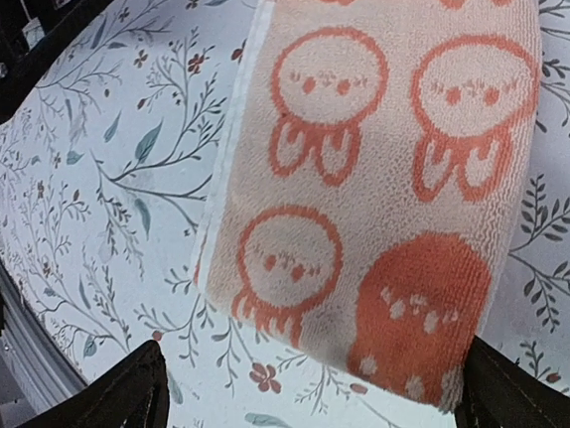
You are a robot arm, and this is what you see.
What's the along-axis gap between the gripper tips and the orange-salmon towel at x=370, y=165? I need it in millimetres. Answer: About 53mm.
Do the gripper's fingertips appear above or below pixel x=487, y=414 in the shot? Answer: The gripper's fingertips appear above pixel x=487, y=414 in the shot.
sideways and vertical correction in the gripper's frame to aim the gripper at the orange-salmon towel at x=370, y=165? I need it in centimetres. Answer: Shift 2.3cm right and 4.2cm up.
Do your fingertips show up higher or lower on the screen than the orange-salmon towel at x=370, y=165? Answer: The fingertips are lower in the picture.
